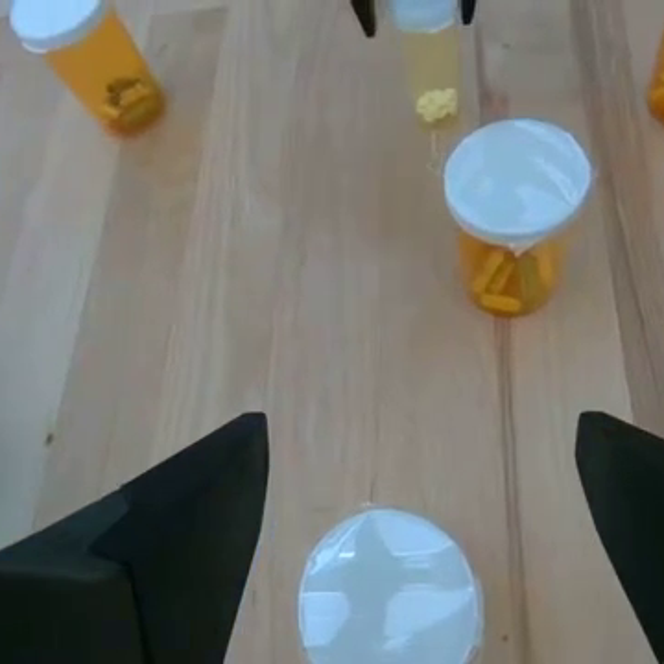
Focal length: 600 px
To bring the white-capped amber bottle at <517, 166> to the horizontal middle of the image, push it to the left.
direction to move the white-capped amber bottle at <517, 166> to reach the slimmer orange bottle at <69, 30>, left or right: left
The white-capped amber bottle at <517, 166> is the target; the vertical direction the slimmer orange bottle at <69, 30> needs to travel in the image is down.
